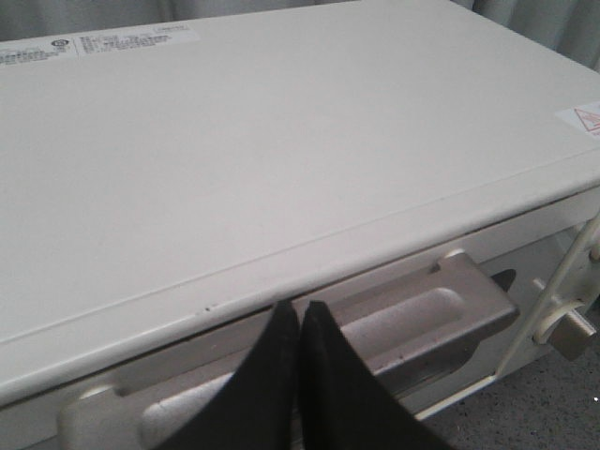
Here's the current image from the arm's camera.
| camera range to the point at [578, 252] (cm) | 21.9 |
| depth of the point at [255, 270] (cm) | 13.1 |
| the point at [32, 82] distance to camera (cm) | 20.7 |
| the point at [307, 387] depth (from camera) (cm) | 9.0 |
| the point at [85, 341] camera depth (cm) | 11.1 |
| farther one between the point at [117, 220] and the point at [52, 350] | point at [117, 220] |
